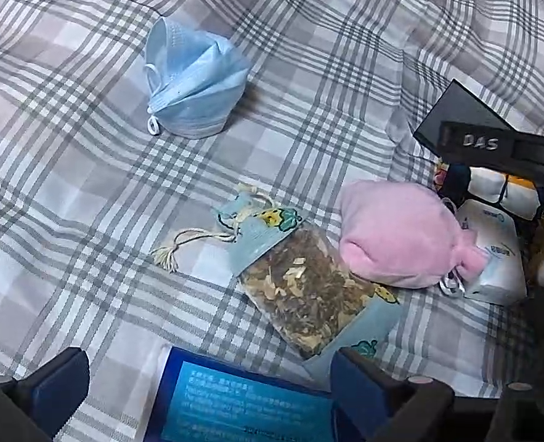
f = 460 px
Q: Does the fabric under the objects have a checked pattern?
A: Yes, the fabric has a checked pattern.
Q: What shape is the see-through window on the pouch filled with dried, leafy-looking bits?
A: Roughly rectangular
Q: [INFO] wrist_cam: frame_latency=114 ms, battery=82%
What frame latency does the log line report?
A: The log line reports a frame latency of 114 ms.
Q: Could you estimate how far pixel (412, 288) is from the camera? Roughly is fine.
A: Approx. 0.29 meters
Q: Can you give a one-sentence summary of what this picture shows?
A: Several small pouches and packets, including pink and blue ones, lie on a checked cloth, with dark gripper parts at the edges of the view.
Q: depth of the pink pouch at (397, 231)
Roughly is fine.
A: Approx. 0.28 meters
